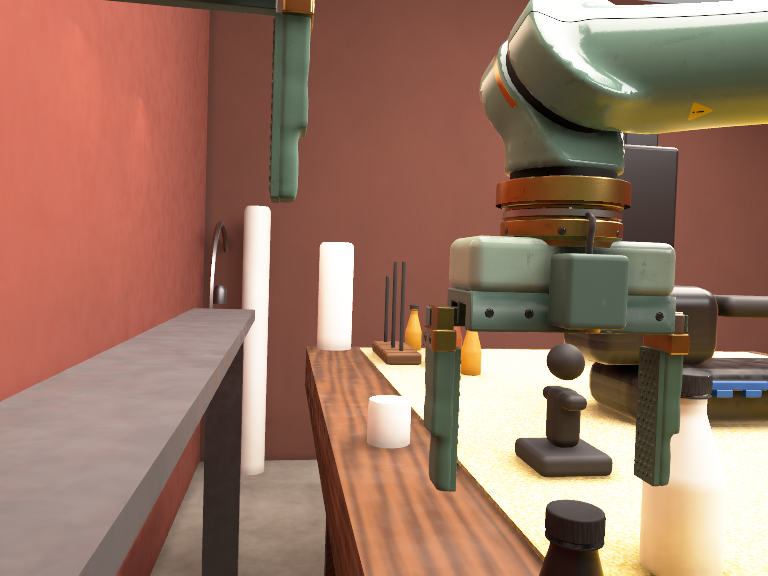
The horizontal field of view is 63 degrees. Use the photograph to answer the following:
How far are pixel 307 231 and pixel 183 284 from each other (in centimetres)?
80.8

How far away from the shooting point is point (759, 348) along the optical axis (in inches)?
135.80

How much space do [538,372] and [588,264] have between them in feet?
3.997

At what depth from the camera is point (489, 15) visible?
3.139m

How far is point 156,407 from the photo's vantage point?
1.847 feet

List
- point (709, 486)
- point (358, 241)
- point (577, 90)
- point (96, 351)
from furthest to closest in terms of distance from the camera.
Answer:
point (358, 241) > point (96, 351) > point (709, 486) > point (577, 90)

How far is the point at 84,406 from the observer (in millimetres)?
558

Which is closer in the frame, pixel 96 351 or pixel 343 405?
pixel 343 405

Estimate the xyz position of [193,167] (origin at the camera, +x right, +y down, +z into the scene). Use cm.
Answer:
(-78.0, -49.4, 255.6)

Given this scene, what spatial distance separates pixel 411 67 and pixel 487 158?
23.16 inches

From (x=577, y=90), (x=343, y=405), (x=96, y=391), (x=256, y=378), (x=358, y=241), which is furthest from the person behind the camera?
(x=358, y=241)

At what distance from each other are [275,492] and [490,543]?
2.236 m

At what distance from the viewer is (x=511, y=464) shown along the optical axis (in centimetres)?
76.0

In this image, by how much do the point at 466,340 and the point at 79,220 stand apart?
2.700 ft

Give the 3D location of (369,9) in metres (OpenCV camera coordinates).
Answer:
(-0.071, -1.359, 3.045)

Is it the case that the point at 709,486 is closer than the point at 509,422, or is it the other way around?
the point at 709,486

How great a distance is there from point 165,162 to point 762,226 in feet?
10.256

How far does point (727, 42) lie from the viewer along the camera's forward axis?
292 millimetres

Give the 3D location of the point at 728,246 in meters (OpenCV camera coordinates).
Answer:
(1.875, -0.226, 3.396)

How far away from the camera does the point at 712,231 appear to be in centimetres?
337.8

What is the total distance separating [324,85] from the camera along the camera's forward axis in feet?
9.924

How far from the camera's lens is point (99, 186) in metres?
1.285

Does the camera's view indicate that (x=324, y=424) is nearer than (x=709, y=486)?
No
